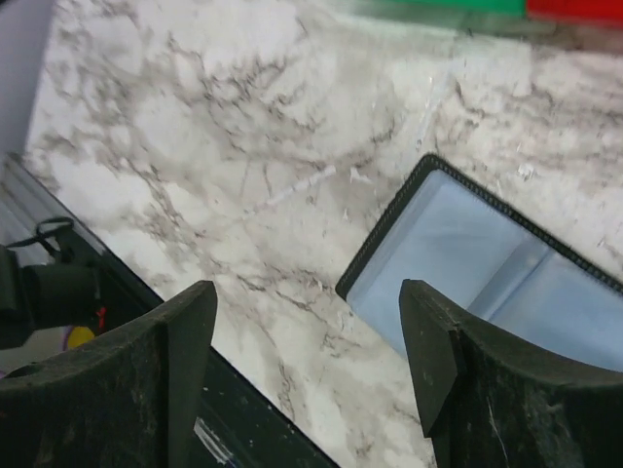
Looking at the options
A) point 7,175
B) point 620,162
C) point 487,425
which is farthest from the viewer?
point 7,175

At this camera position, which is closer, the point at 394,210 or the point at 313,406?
the point at 394,210

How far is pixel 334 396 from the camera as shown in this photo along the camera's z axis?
10.90 inches

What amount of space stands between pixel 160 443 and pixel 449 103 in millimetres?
213

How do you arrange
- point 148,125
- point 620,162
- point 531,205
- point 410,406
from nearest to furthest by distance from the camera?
point 620,162 → point 531,205 → point 410,406 → point 148,125

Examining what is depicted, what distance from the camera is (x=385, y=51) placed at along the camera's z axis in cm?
25.6

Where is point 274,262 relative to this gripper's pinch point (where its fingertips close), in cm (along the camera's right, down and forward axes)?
(-2.5, 0.2, 15.9)

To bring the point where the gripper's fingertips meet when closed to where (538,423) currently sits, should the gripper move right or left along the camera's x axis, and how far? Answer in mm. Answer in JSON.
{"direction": "right", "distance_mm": 31}

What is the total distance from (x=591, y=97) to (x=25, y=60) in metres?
0.634

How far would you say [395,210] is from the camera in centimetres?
24.6

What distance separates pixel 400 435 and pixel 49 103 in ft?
1.791

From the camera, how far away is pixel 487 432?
0.235 ft

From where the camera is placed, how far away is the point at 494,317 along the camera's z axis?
21.0 centimetres

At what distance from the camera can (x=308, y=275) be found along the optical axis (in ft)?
0.951

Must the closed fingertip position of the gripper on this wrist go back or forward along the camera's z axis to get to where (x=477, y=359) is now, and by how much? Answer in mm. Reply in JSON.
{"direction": "back", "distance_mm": 71}

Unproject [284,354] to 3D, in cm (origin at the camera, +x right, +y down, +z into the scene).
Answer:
(-1.9, 8.6, 30.2)

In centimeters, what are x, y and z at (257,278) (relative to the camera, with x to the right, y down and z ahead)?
(-4.0, 3.3, 31.8)

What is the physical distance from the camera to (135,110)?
416 millimetres

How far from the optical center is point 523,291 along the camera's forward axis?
202 mm

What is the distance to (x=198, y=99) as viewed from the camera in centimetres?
36.1

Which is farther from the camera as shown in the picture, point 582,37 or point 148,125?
point 148,125

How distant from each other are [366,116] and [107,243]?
0.315 metres

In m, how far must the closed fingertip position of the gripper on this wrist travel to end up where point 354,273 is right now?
0.115

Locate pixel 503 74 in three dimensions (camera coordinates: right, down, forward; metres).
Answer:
(0.101, -0.083, 0.216)

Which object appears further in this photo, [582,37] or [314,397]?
[314,397]

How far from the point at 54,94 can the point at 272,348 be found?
43.3 centimetres

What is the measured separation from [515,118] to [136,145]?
13.44 inches
